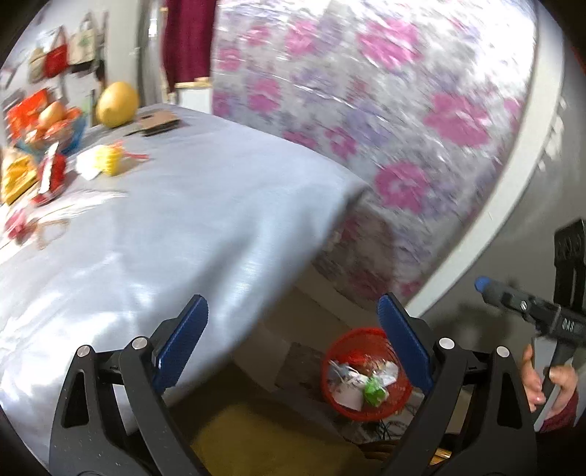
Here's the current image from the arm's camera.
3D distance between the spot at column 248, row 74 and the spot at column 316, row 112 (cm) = 25.5
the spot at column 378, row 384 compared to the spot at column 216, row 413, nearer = spot at column 216, row 413
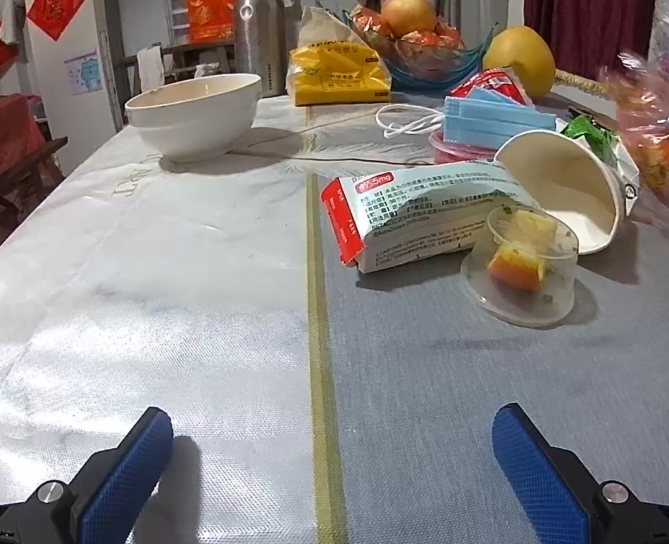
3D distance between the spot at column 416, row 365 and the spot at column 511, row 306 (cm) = 5.4
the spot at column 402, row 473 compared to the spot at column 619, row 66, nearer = spot at column 402, row 473
